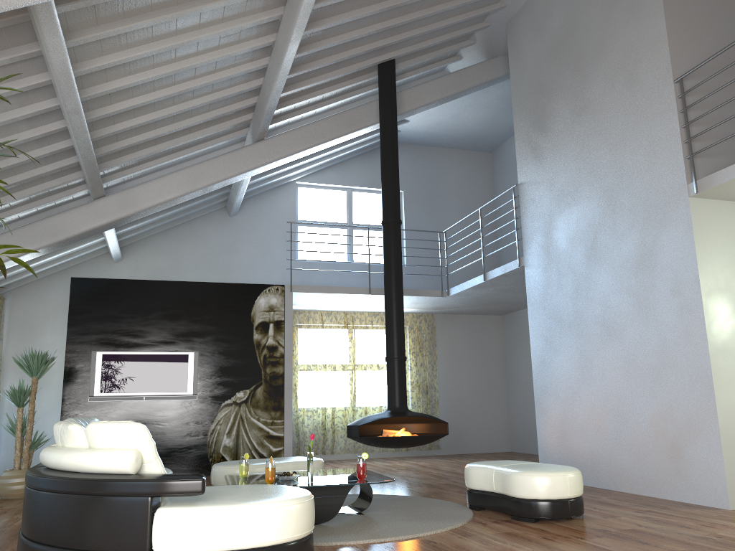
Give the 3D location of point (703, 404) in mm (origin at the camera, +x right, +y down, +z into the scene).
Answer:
(2699, 1036, 5119)

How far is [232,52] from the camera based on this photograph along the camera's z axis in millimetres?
5876

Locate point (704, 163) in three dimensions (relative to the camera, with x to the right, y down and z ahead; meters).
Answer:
(2.90, -0.97, 5.48)

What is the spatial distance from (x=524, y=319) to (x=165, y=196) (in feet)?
22.0

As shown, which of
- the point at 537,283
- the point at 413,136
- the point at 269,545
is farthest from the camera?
the point at 413,136

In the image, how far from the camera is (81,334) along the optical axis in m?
8.27

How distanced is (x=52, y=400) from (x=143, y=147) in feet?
15.2

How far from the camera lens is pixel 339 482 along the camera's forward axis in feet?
14.9

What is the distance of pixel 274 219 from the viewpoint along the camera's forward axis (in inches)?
438

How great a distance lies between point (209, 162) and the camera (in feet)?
24.9

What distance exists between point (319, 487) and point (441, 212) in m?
8.26

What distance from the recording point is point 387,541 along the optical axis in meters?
3.99

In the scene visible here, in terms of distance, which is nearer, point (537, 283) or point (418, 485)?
point (418, 485)

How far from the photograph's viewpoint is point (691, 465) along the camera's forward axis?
5.20 m

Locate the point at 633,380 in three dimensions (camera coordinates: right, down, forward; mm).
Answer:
(2462, 974, 5894)

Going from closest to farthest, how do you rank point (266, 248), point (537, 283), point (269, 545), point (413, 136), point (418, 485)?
point (269, 545)
point (418, 485)
point (537, 283)
point (266, 248)
point (413, 136)

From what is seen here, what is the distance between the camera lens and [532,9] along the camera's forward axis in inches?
309

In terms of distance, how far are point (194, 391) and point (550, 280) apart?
480cm

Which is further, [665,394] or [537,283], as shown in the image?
[537,283]

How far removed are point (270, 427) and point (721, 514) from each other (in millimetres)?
5674

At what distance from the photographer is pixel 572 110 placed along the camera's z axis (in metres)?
6.97

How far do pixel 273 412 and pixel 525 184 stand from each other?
452 centimetres

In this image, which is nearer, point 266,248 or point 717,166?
point 717,166
